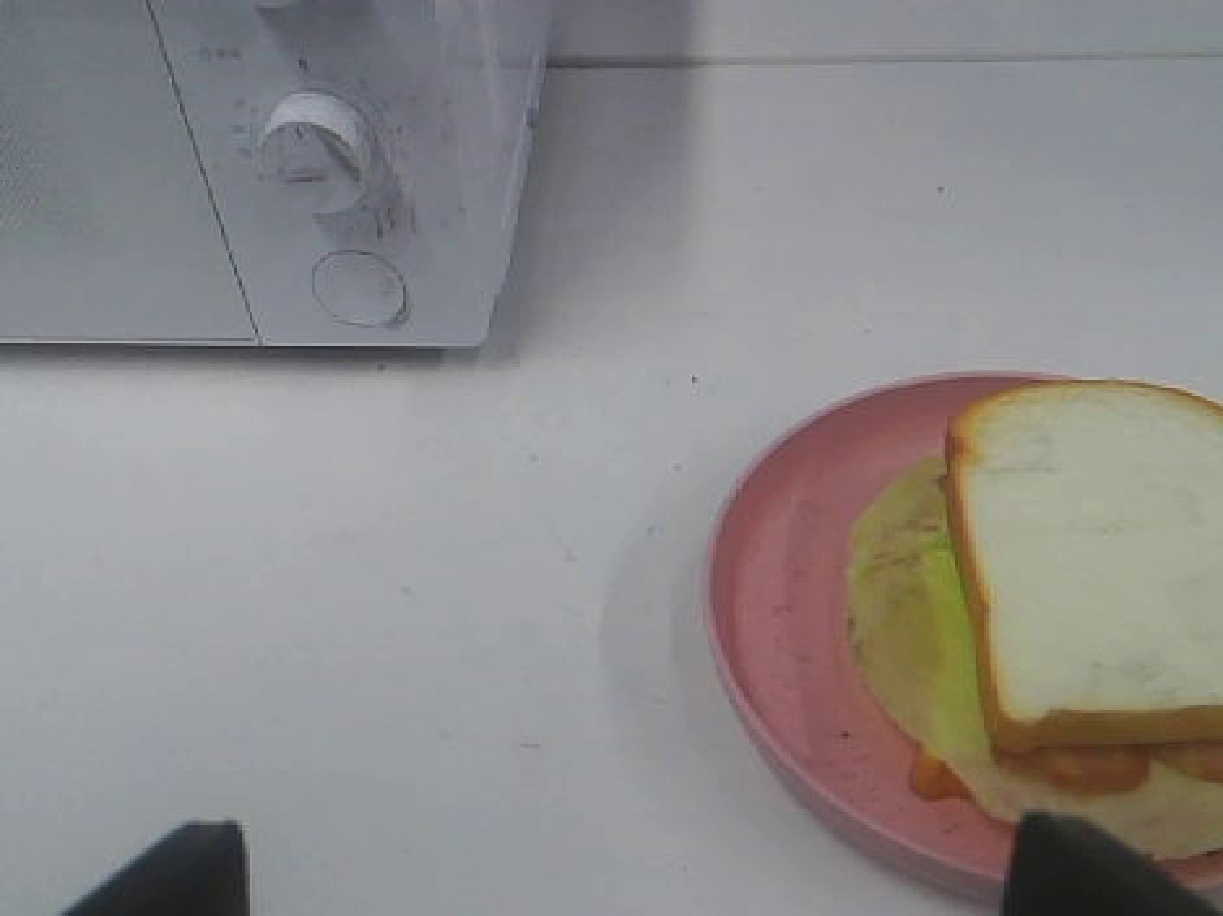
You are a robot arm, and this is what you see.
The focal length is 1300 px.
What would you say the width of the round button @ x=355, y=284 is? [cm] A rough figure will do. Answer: 4 centimetres.
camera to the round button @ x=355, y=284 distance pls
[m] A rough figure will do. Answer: 0.50 metres.
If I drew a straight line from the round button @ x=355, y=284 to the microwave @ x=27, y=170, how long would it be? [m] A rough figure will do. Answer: 0.12 metres.
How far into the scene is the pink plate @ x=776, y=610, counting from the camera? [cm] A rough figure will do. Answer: 44 centimetres.
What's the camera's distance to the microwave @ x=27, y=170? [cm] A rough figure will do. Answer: 47 centimetres.
